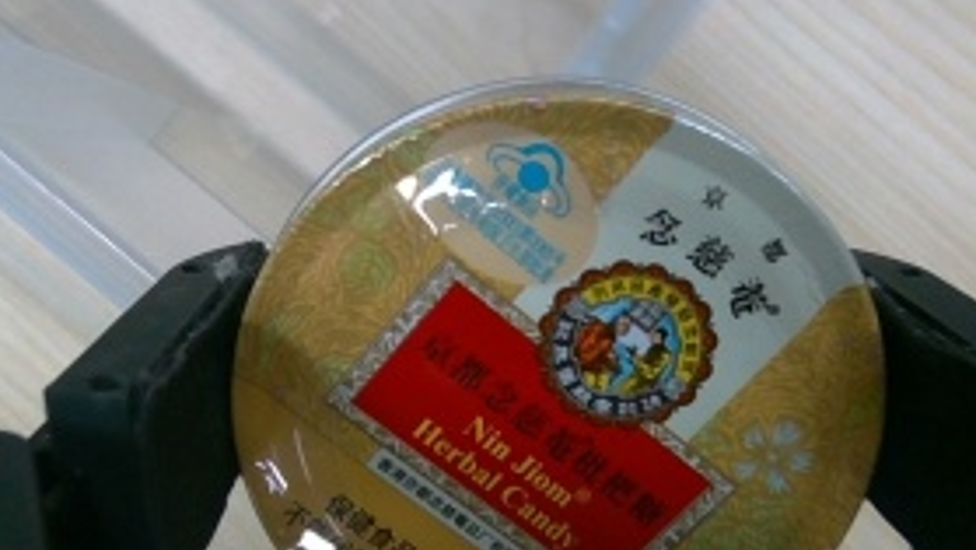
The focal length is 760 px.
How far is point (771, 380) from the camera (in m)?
0.070
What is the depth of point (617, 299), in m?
0.068
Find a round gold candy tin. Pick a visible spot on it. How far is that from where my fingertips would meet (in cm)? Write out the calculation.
Where the fingertips would meet: pixel (534, 289), depth ~ 11.2 cm
Round gold candy tin: pixel (561, 362), depth ~ 7.0 cm
Forward = object depth - fingertip depth = 7.0 - 11.2 = -4.2 cm
Right of the fingertips ~ -0.1 cm
Down from the fingertips ~ 0.4 cm
Total distance = sqrt(forward**2 + right**2 + down**2) = sqrt((-4.2)**2 + (-0.1)**2 + 0.4**2) = 4.2 cm
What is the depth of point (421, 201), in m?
0.067
